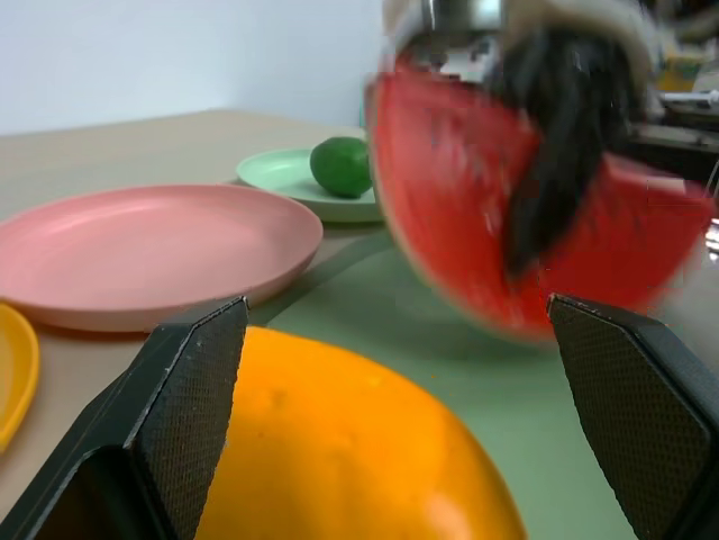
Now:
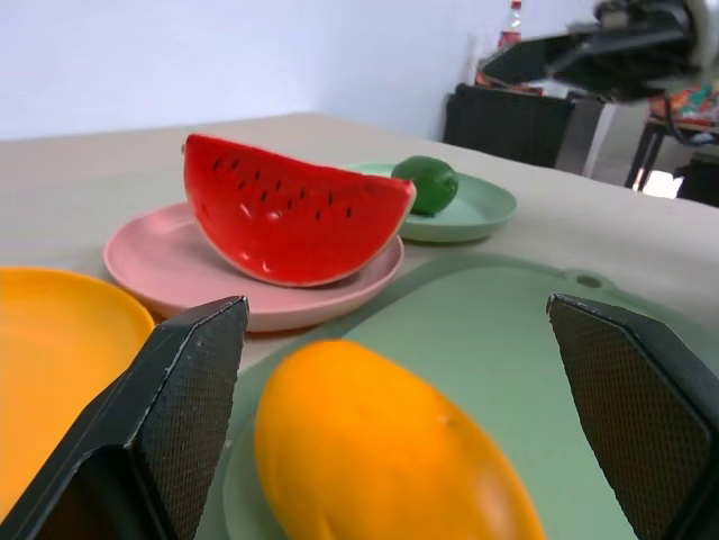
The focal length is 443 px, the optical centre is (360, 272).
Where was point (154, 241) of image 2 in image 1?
[39, 243]
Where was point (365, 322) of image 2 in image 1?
[287, 308]
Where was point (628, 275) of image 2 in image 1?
hidden
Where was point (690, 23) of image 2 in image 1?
out of view
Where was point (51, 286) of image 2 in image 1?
out of view
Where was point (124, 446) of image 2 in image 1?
on the gripper
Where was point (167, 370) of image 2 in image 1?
on the gripper
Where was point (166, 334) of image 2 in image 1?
on the gripper
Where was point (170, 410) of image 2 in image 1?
on the gripper
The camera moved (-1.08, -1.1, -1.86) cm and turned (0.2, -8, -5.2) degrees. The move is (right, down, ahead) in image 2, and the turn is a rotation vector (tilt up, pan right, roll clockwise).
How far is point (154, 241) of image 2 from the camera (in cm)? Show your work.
In image 1: (39, 243)
Lens distortion: too large to triangulate
Estimated depth ~ 31.6 cm
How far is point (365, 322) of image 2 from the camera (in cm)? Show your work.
In image 1: (287, 308)
Lens distortion: small
Corrected for the turn = (287, 308) rotated by (-0.2, 8, 5.2) degrees = (346, 305)
Disparity in x = 346 - 365 = -19 px
Pixels from centre = 346 - 360 = -14 px
Depth = (focal length * move right - pixels from centre * move ahead) / disparity = (443 * (-1.08) - (-14) * (-1.86)) / (-19) = (-478.44 - 26.04) / (-19) = -504.48 / (-19) = 26.6 cm
